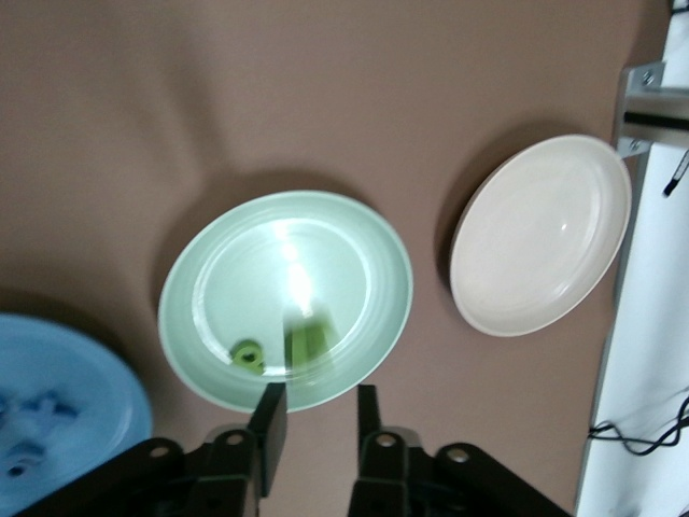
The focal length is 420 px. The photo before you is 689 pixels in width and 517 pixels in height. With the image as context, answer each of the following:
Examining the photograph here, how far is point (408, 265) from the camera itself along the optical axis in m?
0.34

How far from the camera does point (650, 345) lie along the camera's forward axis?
0.58 meters

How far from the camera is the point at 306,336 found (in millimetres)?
363

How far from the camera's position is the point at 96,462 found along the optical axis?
0.34 metres

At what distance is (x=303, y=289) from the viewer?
1.131 ft

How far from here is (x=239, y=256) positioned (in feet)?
1.03

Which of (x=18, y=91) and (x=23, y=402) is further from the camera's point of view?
(x=23, y=402)

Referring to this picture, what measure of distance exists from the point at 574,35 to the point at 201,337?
386 millimetres

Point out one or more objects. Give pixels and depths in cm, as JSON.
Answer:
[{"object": "blurred green letter", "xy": [308, 340], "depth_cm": 36.5}]

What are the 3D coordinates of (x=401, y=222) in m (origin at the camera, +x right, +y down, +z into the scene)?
(0.045, -0.034, 0.355)

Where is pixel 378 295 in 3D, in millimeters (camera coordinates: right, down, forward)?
(27, 29, 367)

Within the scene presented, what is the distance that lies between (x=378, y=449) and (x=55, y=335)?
26.6 centimetres

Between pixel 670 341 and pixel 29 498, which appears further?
pixel 670 341

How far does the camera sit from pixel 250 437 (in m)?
0.12

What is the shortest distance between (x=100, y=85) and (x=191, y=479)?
0.24 metres

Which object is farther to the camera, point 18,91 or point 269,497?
point 269,497

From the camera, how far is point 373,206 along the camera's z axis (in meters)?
0.34

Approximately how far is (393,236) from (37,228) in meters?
0.24
